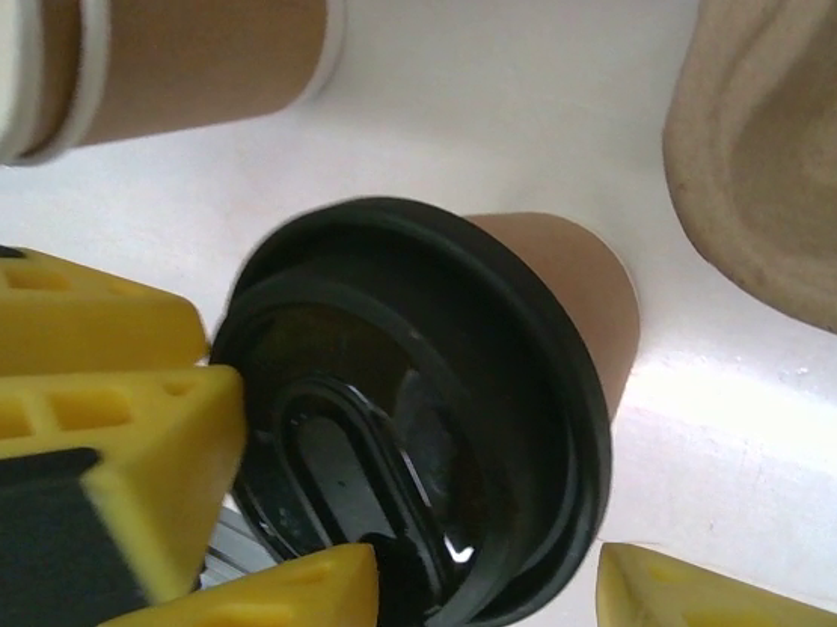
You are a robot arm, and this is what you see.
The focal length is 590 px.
What's the range from the camera to the lid seen at (427,410)? 9.3 centimeters.
Give the horizontal offset in the image from the fingertips to the lid seen at (427,410). Left by 1.0 centimeters.
Would you say the end effector should go up or down, in its camera view, to point directly at the lid seen at (427,410)? Up.
